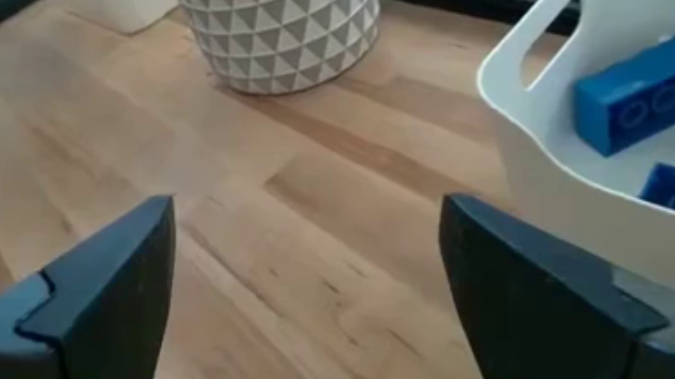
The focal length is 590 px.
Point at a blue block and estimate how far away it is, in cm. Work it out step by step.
Position in the image: (659, 87)
Endpoints: (641, 53), (674, 123)
Size in pixels = √((674 − 641)² + (123 − 53)²) = 77 px
Actual size ≈ 3.5 cm
Depth = focal length × actual size / size in pixels = 590 × 3.5 / 77 = 26.8 cm
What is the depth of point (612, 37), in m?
0.275
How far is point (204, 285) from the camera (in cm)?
29.5
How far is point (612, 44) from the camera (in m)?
0.276
